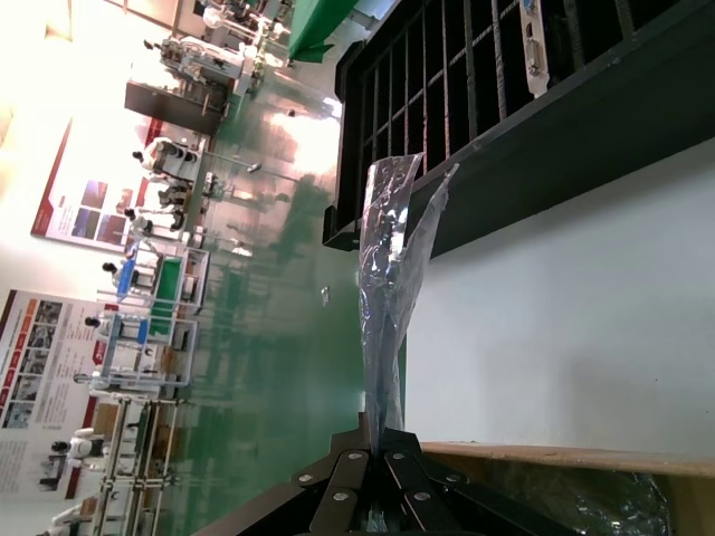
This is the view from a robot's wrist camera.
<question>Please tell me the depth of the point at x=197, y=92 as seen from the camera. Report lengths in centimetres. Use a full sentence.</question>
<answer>The depth of the point at x=197, y=92 is 656.1 cm.</answer>
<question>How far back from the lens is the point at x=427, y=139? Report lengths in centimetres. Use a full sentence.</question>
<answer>The camera sees the point at x=427, y=139 at a depth of 51.3 cm.</answer>
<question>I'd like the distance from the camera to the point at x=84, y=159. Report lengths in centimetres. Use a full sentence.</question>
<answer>The range from the camera to the point at x=84, y=159 is 655.1 cm.</answer>
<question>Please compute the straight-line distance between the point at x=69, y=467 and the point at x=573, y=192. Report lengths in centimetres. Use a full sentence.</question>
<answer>The segment joining the point at x=69, y=467 and the point at x=573, y=192 has a length of 752.8 cm.</answer>
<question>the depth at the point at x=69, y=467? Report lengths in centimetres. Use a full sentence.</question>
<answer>The camera is separated from the point at x=69, y=467 by 601.9 cm.</answer>
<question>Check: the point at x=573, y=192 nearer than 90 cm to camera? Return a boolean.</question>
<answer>True</answer>
